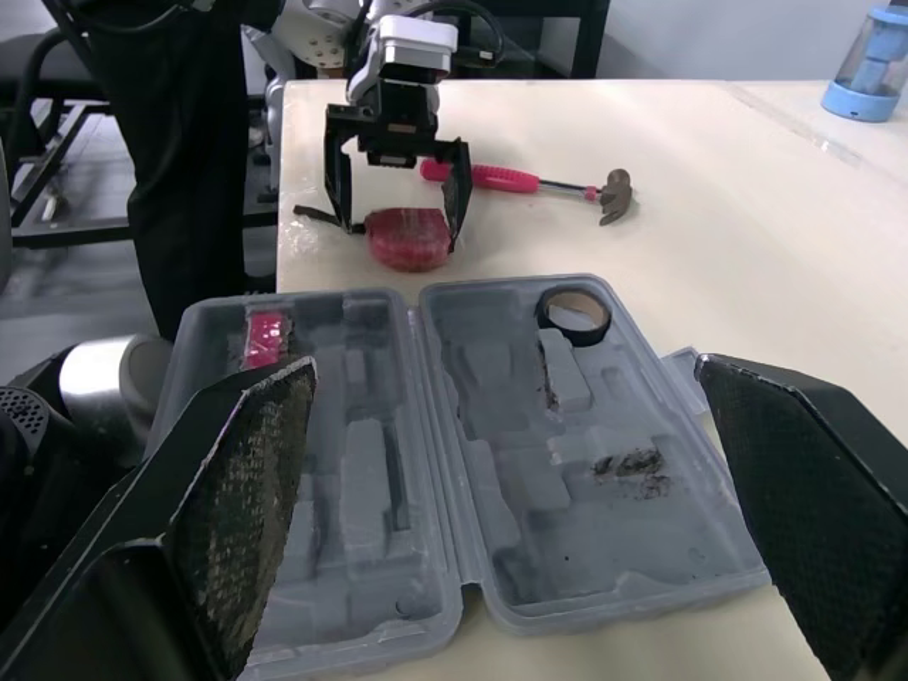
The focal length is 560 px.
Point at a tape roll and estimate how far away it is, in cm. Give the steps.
Location: (565, 308)
Endpoints: (541, 296), (604, 332)
Span in pixels = sqrt((604 - 541)**2 + (332 - 296)**2) = 73 px
True span ~ 4.2 cm
Depth = focal length * true span / span in pixels = 560 * 4.2 / 73 = 32.2 cm
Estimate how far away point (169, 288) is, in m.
0.935
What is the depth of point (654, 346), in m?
0.324
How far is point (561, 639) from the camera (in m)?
0.206
